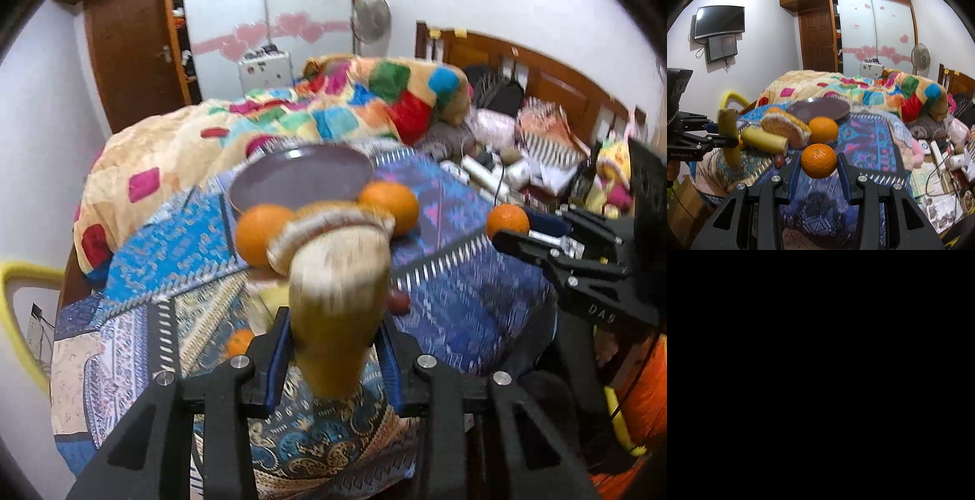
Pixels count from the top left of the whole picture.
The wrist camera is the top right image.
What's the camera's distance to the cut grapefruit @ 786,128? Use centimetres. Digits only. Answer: 22.3
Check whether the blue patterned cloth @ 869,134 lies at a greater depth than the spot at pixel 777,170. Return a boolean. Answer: True
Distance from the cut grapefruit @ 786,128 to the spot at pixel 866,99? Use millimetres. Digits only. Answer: 491
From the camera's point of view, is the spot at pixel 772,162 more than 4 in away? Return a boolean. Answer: True
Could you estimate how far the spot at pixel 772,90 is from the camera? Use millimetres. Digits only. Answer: 781
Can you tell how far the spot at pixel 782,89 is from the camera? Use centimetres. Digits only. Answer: 73.9
